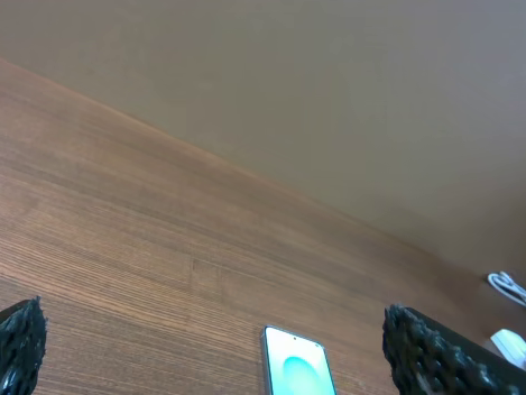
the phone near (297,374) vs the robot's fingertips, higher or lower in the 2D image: lower
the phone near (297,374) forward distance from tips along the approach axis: 145mm
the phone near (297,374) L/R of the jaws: right
